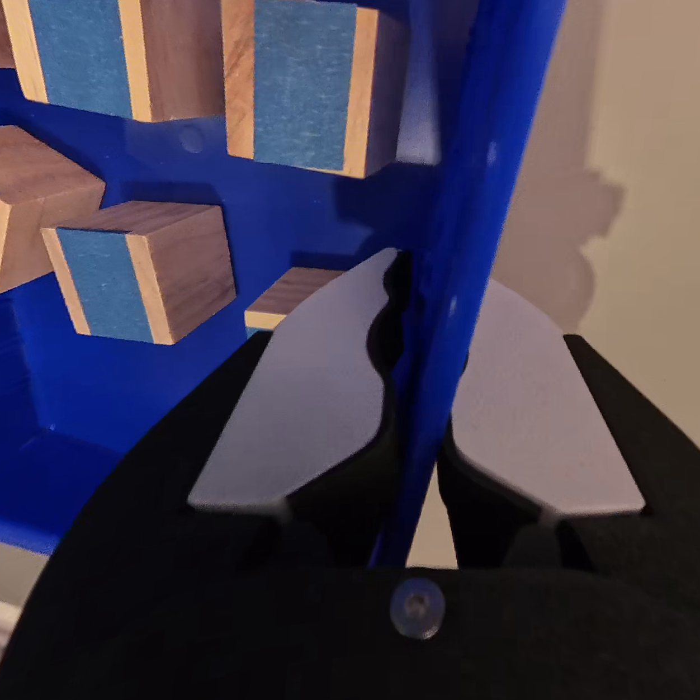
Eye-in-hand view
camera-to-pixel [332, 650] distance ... 5.0 centimetres
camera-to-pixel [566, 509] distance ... 6.1 centimetres
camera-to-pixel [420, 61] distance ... 12.7 centimetres
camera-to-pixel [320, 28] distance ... 10.2 centimetres
